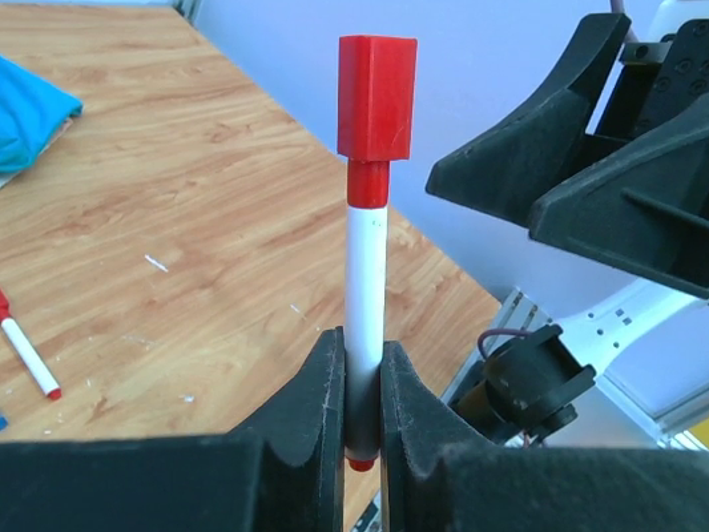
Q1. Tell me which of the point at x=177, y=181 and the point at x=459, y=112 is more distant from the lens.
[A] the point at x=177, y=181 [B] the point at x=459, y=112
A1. B

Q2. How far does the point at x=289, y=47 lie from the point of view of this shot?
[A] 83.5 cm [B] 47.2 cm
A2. A

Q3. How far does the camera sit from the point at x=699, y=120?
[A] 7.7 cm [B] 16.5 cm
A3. B

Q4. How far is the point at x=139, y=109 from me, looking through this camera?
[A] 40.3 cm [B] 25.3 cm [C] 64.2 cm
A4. C

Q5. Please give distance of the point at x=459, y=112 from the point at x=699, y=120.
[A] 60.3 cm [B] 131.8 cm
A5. A

